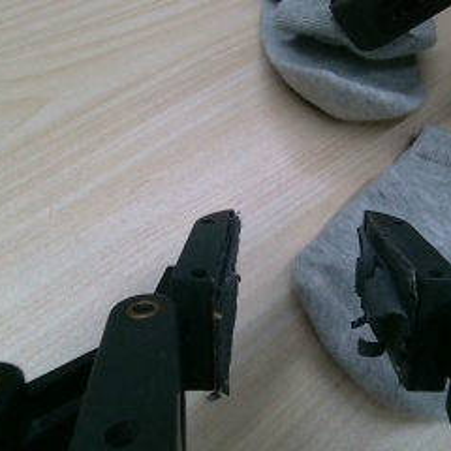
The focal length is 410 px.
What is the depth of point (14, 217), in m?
0.138
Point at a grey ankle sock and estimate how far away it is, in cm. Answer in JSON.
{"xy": [363, 85], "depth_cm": 16.8}
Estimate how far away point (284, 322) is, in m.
0.130
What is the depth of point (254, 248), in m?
0.142
